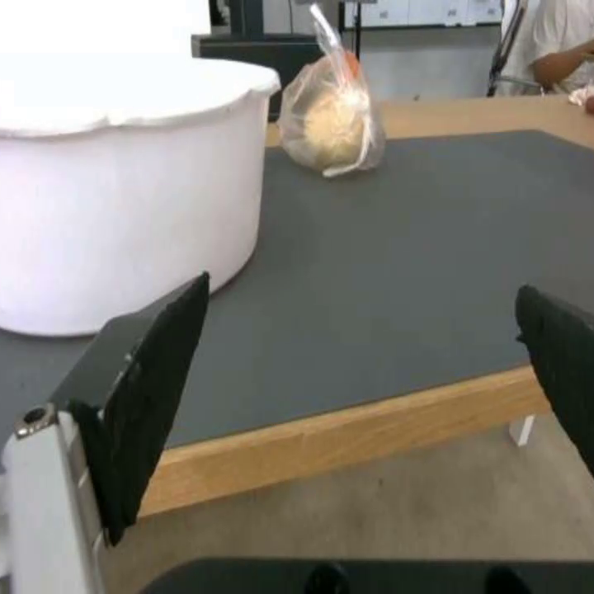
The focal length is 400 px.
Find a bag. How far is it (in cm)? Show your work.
Pixel: (329, 120)
Edge pixels: (281, 109), (363, 78)
Size in pixels = sqrt((363 - 281)^2 + (109 - 78)^2) = 88 px
True size: about 9.1 cm
Distance = focal length * true size / size in pixels = 400 * 9.1 / 88 = 41.4 cm
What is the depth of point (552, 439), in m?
1.37
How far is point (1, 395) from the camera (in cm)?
19.7
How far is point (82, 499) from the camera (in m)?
0.07
